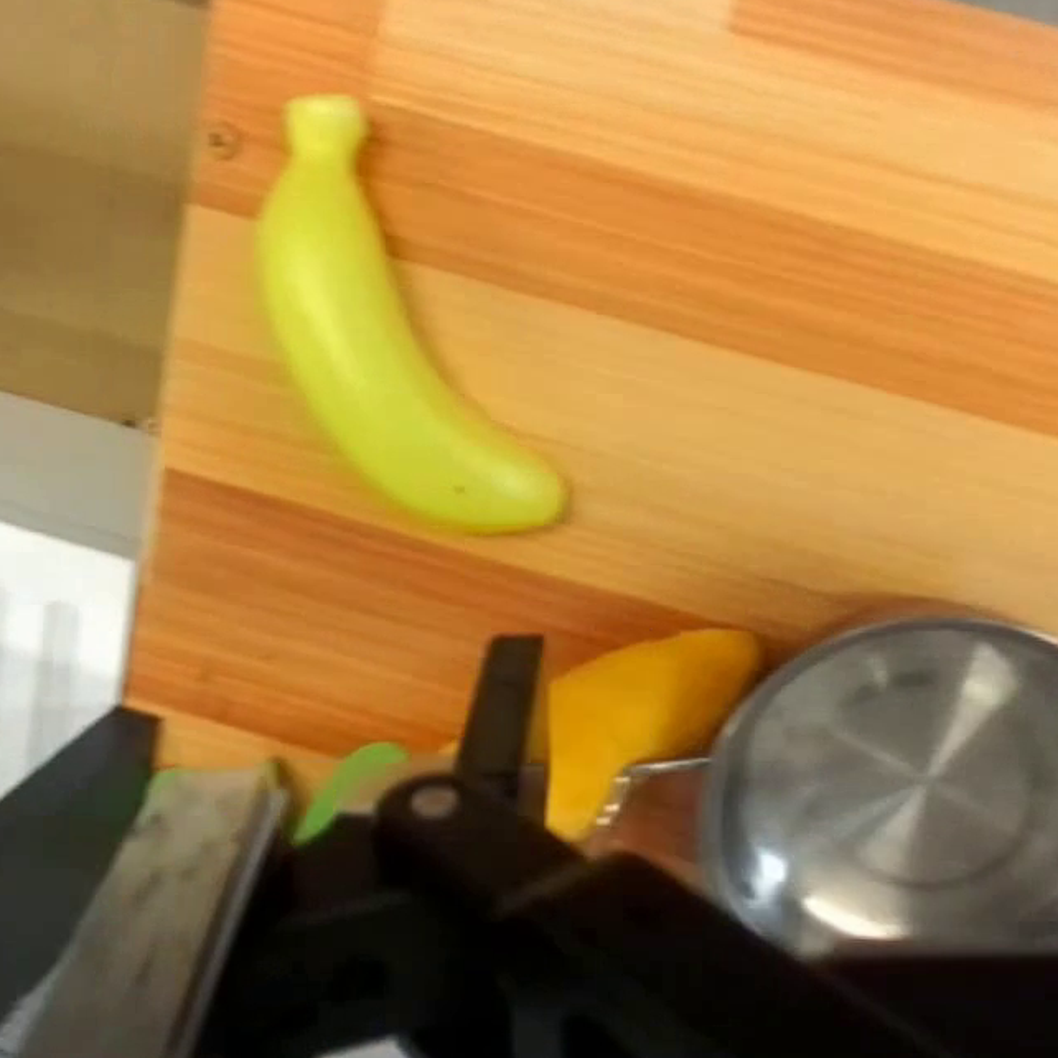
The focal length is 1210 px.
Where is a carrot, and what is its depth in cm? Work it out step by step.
Pixel: (646, 694)
Endpoints: (598, 656), (674, 758)
Apparent span = √((674 − 598)² + (758 − 656)²) = 127 px
True span ≈ 2.7 cm
Depth = focal length × true span / apparent span = 1210 × 2.7 / 127 = 25.7 cm
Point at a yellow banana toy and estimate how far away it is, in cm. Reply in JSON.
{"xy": [355, 317], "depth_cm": 24.1}
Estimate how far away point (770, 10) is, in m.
0.241
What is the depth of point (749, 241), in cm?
25.3
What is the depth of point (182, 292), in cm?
27.1
